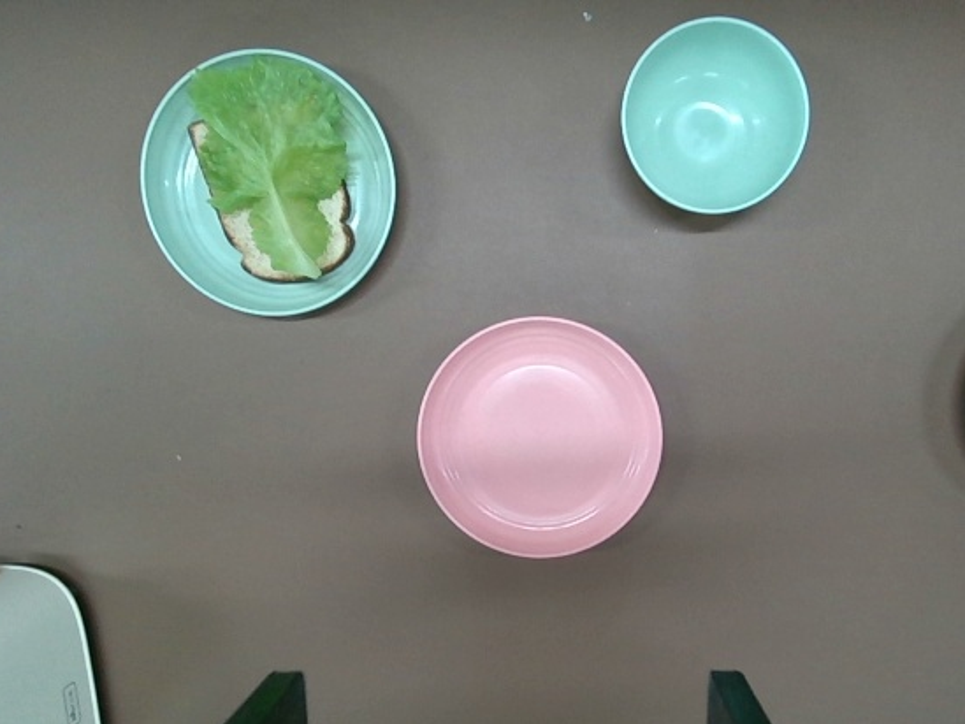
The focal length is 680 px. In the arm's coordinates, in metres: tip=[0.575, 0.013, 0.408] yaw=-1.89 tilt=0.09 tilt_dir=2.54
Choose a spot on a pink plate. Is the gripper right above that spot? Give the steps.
Pink plate: at (540, 438)
Going straight down, the gripper lands at: (553, 415)
Offset right in the image ≈ -0.011 m
Offset up in the image ≈ -0.018 m
Image right, in the arm's axes = (cos(yaw), sin(yaw)) = (cos(-1.89), sin(-1.89)) = (-0.314, -0.949)
Image up, in the arm's axes = (-sin(yaw), cos(yaw)) = (0.949, -0.314)
Move = offset right × image right + offset up × image up = -0.011 × (-0.314, -0.949) + (-0.018) × (0.949, -0.314) = (-0.014, 0.016) m
Target = tip + move = (0.575, 0.013) + (-0.014, 0.016) = (0.561, 0.029) m
Length of the move = √((-0.014)² + 0.016²) = 0.021 m
Lined up (within 0.02 m)? 0.021 ≥ 0.02, so no
